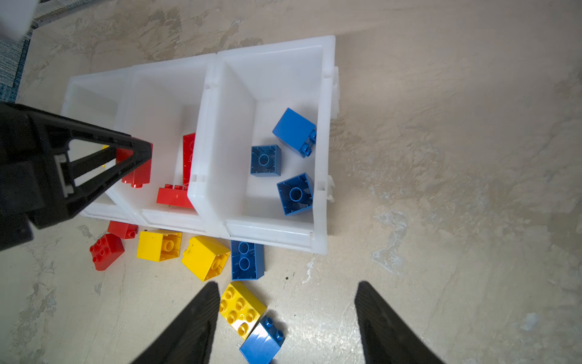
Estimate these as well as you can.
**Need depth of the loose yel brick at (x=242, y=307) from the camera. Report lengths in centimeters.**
22.4 cm.

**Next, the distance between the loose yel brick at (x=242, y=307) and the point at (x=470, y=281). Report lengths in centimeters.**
22.5 cm.

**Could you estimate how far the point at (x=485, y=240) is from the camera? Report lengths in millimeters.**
189 mm.

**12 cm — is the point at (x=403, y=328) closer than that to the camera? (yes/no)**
Yes.

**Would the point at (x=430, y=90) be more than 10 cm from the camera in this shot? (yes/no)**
Yes.

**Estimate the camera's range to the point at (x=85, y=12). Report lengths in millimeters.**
449 mm.

